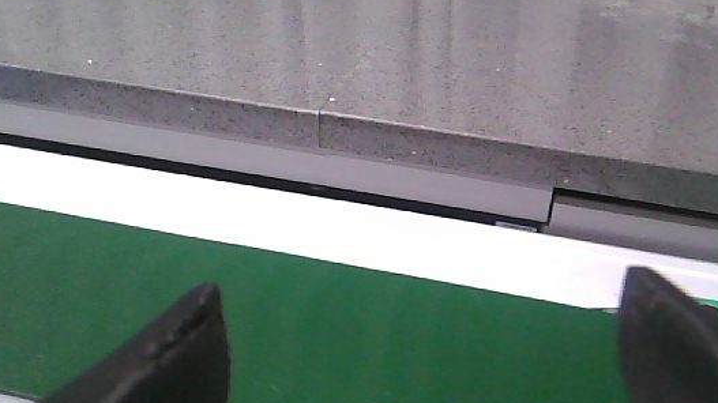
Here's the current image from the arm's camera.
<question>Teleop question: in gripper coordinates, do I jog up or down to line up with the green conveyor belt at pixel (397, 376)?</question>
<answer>Down</answer>
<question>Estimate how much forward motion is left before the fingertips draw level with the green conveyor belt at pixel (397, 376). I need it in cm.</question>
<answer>21.2 centimeters</answer>
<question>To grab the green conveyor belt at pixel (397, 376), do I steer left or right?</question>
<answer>Left</answer>
